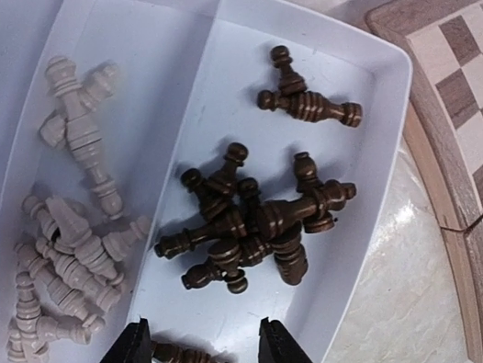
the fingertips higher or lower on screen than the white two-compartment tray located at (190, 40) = lower
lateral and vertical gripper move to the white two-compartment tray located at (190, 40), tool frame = 0.6 cm to the left, 7.9 cm up
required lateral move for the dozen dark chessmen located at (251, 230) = right
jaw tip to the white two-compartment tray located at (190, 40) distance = 14.9 cm
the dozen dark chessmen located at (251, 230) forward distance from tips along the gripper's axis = 6.9 cm
